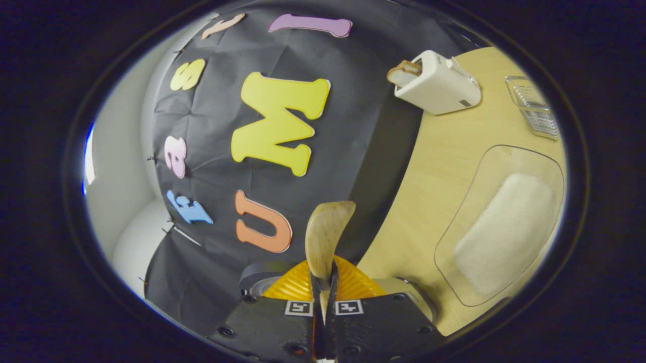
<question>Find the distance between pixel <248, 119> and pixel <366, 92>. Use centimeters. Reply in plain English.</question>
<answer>That's roughly 39.8 cm.</answer>
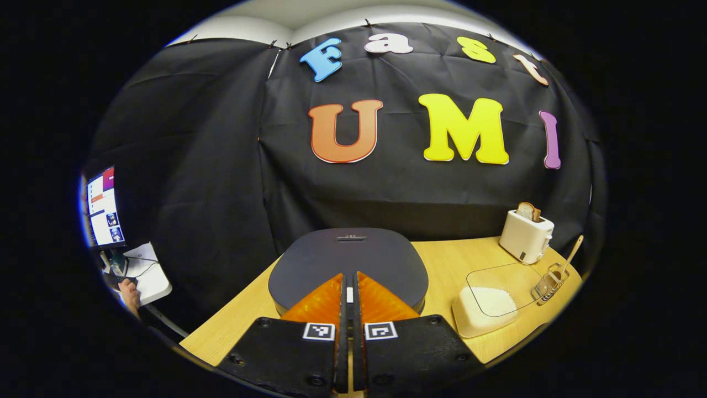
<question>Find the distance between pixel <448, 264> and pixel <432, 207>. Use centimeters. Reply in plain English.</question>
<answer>That's roughly 22.9 cm.</answer>
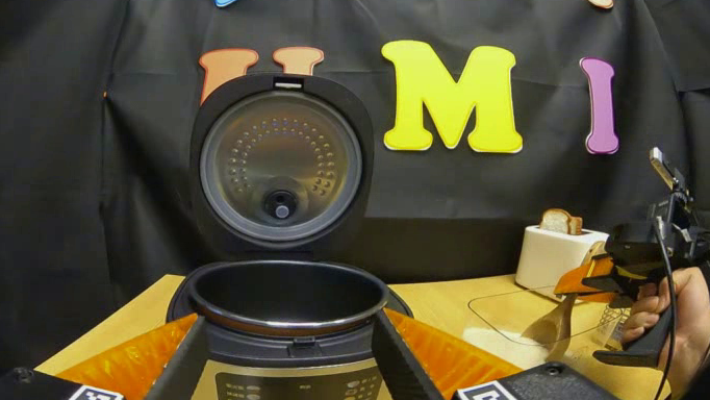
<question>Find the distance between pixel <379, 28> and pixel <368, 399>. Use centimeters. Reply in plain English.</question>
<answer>That's roughly 77.9 cm.</answer>
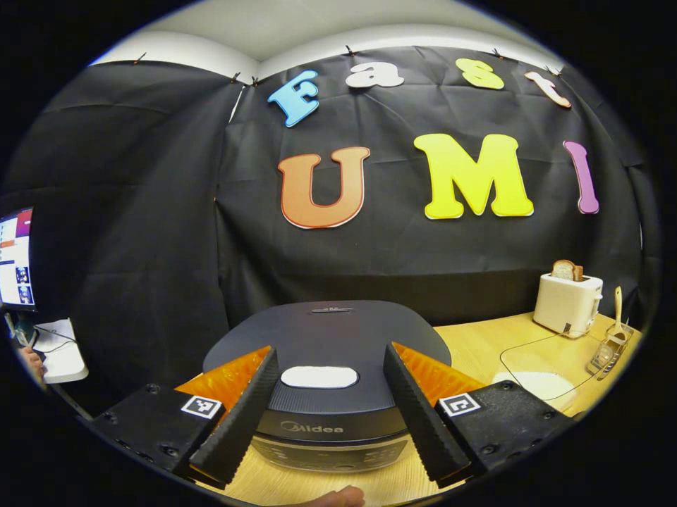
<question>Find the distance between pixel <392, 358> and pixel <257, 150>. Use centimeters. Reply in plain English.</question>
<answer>That's roughly 85.0 cm.</answer>
